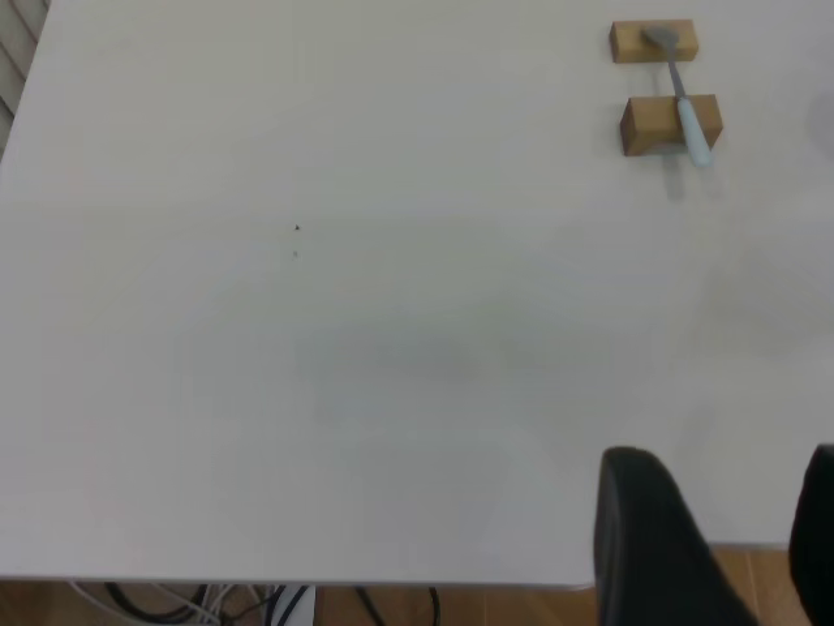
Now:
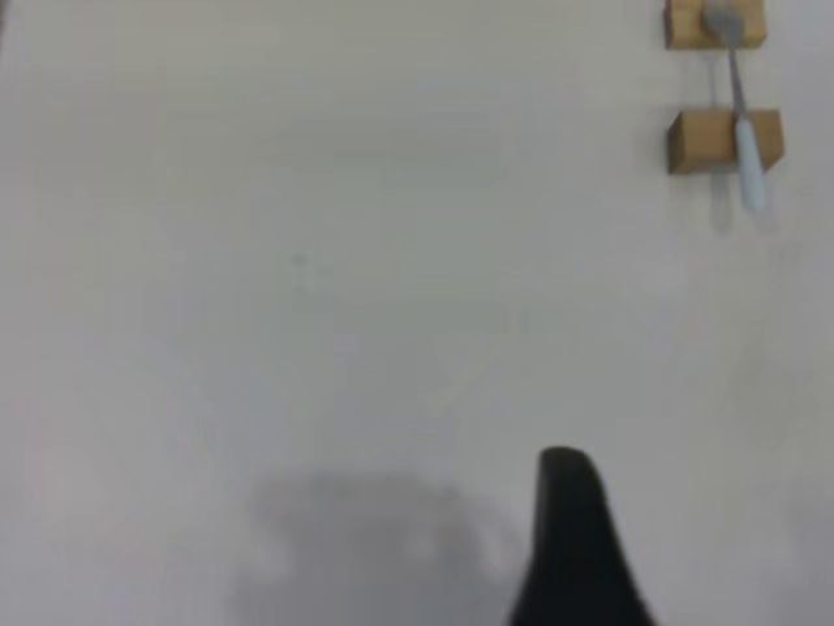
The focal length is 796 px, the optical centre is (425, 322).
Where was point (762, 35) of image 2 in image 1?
[695, 47]
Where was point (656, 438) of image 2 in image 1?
[630, 372]
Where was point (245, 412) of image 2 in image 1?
[243, 360]
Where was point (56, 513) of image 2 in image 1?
[56, 455]
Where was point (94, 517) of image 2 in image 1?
[93, 458]
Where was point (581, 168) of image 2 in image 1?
[547, 153]
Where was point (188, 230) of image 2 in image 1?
[194, 210]
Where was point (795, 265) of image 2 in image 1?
[744, 224]
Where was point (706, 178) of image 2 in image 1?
[658, 158]
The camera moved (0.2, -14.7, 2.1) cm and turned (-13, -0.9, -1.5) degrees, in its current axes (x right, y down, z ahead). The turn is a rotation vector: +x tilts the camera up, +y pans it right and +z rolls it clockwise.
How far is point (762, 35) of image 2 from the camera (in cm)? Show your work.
Match in image 1: (695, 47)
Lens distortion: small
Without the rotation = (695, 47) rotated by (13, 0.9, 1.5) degrees = (751, -170)
Parallax in y = -170 - 35 = -205 px
Pixels from centre = -170 - 322 = -492 px
Depth = (focal length * move down - pixels from centre * move ahead) / parallax = (796 * (-14.7) - (-492) * 2.1) / (-205) = (-11701.2 - (-1033.2)) / (-205) = -10668 / (-205) = 52.0 cm
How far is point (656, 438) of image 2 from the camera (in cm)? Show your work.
Match in image 1: (630, 372)
Lens distortion: small
Without the rotation = (630, 372) rotated by (13, 0.9, 1.5) degrees = (647, 196)
Parallax in y = 196 - 438 = -242 px
Pixels from centre = 196 - 322 = -126 px
Depth = (focal length * move down - pixels from centre * move ahead) / parallax = (796 * (-14.7) - (-126) * 2.1) / (-242) = (-11701.2 - (-264.6)) / (-242) = -11436.6 / (-242) = 47.3 cm
